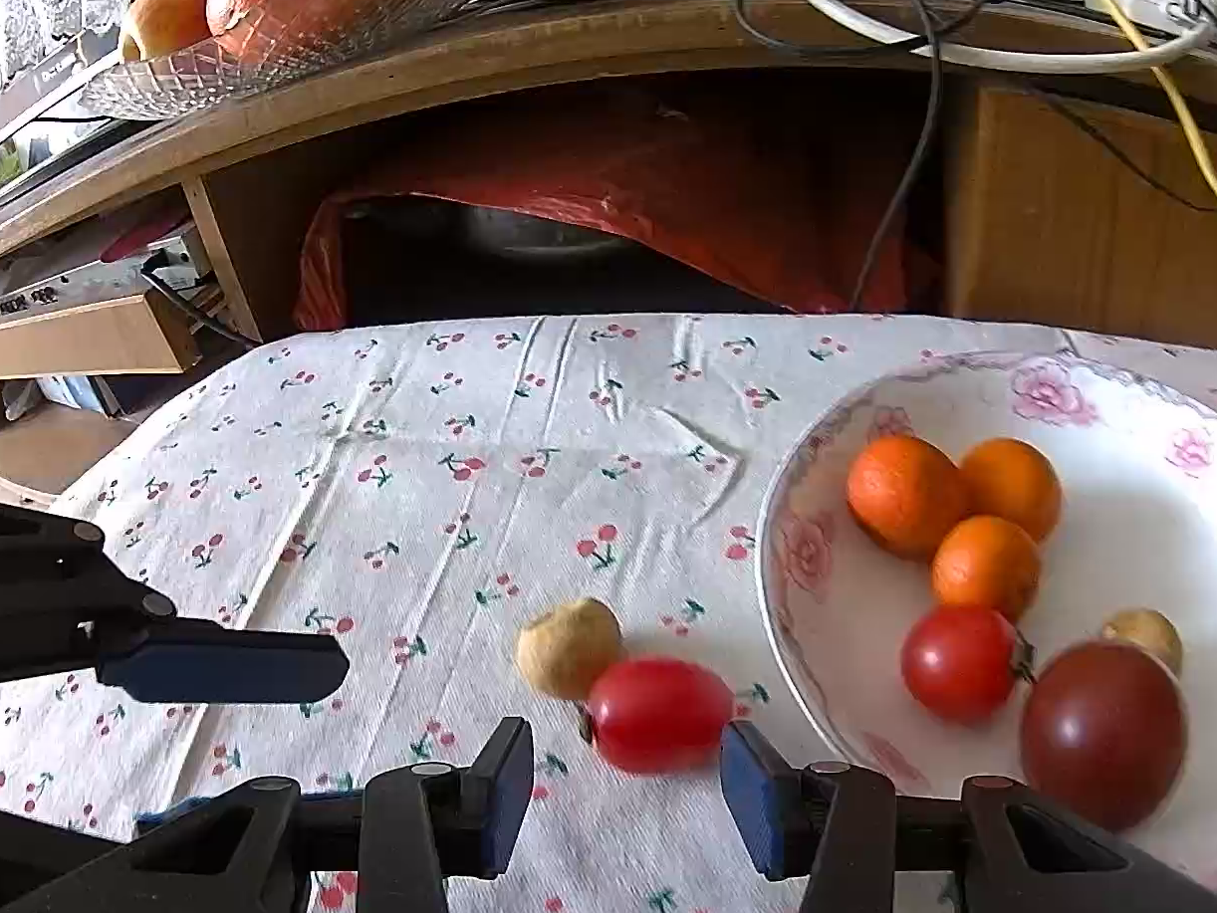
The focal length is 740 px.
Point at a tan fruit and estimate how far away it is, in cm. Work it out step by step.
Position in the image: (571, 648)
Edges: (532, 689), (604, 604)
Size in the image = √((604 - 532)² + (689 - 604)²) = 111 px
Physical size ≈ 2.9 cm
Distance = focal length · physical size / size in the image = 740 · 2.9 / 111 = 19.3 cm
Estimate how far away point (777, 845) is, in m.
0.10
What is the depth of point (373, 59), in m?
0.26
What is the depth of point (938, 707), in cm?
16.3
